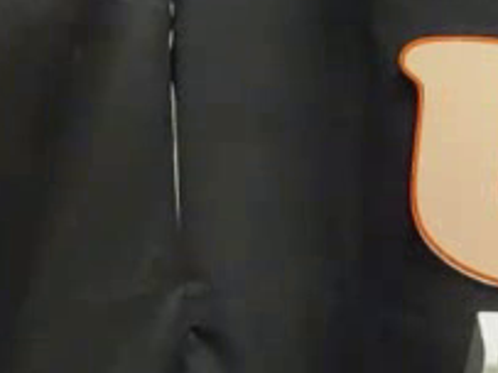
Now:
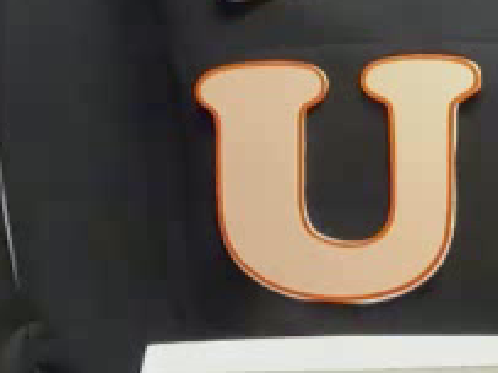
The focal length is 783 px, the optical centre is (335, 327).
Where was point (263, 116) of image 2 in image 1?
[473, 93]
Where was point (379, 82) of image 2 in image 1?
out of view
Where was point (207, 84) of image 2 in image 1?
[414, 53]
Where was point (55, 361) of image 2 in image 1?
[208, 326]
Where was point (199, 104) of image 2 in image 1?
[402, 73]
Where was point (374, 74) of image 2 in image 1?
out of view
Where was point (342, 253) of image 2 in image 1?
out of view
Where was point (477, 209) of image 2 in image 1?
out of view
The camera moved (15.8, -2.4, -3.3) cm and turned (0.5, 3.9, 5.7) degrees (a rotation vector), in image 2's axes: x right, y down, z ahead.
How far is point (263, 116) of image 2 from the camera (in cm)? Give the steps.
In image 1: (473, 93)
Lens distortion: too large to triangulate
Depth by eye: about 91.7 cm
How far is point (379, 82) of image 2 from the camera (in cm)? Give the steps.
In image 1: out of view, so can't triangulate
Depth by eye: about 87.1 cm
